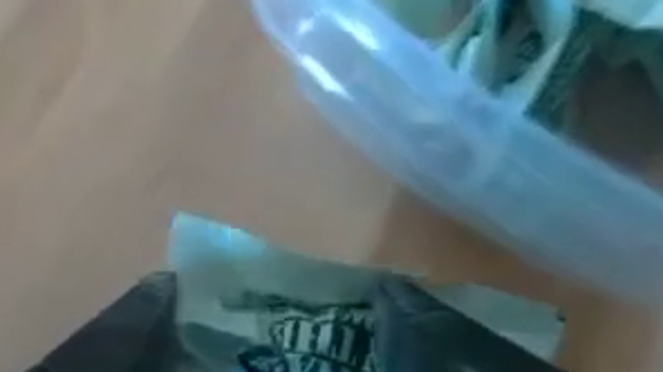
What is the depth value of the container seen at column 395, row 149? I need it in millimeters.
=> About 104 millimeters.
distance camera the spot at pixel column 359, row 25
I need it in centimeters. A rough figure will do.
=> 10 centimeters, roughly.
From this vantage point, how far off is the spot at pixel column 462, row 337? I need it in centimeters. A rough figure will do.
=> 9 centimeters from the camera.
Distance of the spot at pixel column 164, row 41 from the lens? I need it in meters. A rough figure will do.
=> 0.10 meters from the camera.
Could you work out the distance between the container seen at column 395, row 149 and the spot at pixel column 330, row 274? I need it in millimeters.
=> 20 millimeters or so.
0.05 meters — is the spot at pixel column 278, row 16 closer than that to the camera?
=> No
